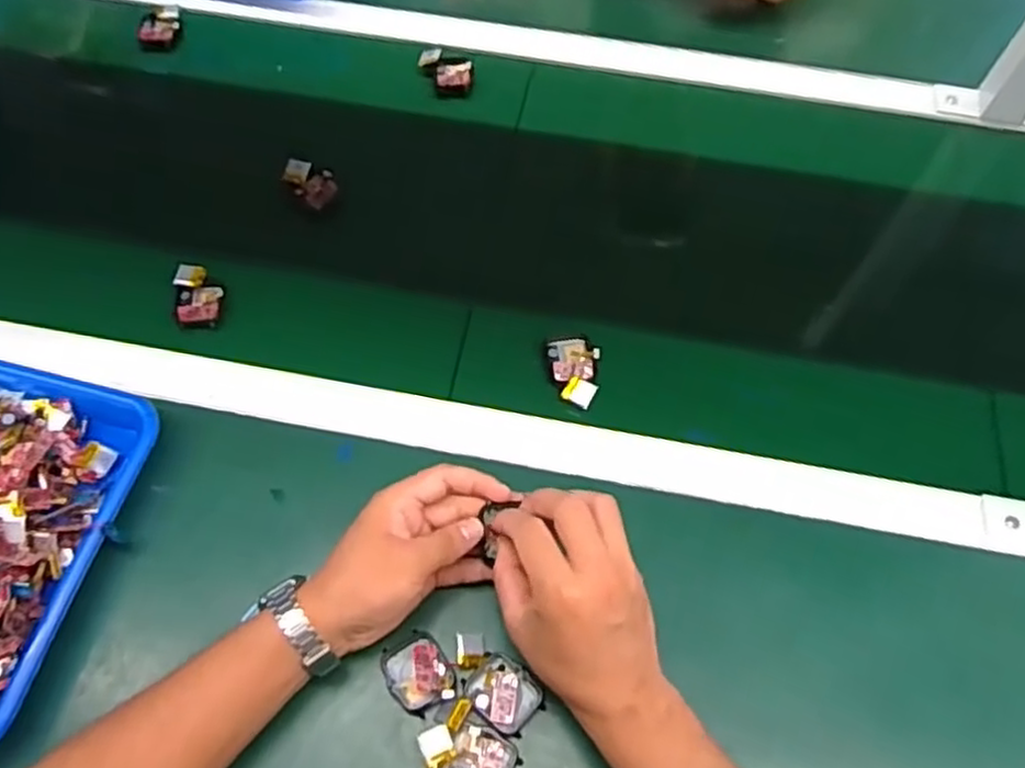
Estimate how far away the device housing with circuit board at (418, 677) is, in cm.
47.6
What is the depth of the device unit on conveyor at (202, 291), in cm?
60.5
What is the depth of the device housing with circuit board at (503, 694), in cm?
47.5
